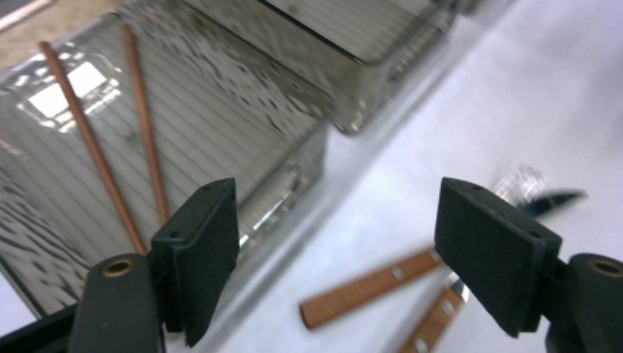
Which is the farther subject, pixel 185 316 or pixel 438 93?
pixel 438 93

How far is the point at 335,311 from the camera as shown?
0.601ft

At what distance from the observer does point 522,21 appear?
0.995 ft

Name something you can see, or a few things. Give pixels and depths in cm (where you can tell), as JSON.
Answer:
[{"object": "clear bin", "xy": [243, 111]}, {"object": "chopsticks", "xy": [146, 124], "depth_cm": 24.0}]

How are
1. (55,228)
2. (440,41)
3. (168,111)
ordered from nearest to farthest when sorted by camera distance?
(55,228)
(168,111)
(440,41)

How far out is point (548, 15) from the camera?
1.010ft

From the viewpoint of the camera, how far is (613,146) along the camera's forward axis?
24.4cm

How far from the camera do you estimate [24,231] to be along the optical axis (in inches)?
6.71

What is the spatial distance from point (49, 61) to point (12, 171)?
104 mm

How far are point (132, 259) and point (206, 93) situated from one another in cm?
21.2

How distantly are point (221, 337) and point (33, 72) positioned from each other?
26.6 cm

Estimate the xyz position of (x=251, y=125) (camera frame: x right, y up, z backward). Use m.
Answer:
(-0.045, 0.039, -0.243)

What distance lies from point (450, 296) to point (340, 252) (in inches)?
2.74

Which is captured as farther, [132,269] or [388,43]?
[388,43]

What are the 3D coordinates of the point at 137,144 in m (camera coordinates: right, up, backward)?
(-0.129, 0.024, -0.235)

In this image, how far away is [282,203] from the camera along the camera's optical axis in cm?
18.9

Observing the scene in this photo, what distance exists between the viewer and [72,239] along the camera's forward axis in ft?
0.674

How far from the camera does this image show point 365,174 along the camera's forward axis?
0.231 m
